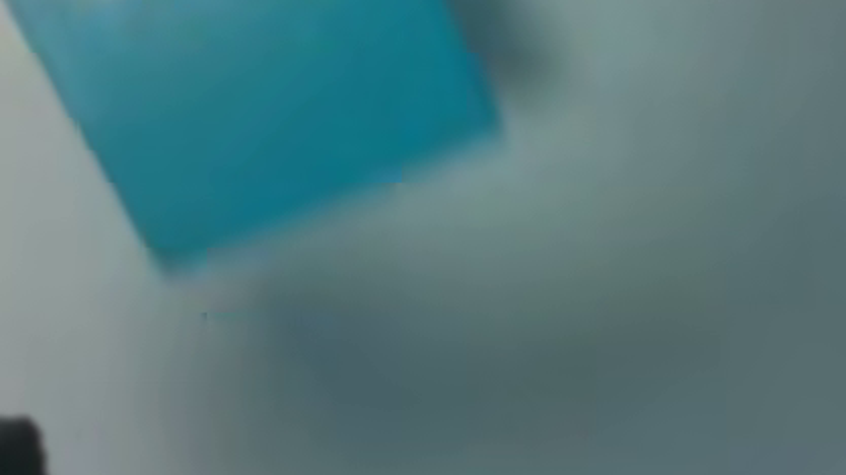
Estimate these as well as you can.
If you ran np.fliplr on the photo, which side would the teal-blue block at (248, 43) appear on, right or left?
Right
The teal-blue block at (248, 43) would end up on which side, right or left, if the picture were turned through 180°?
Right
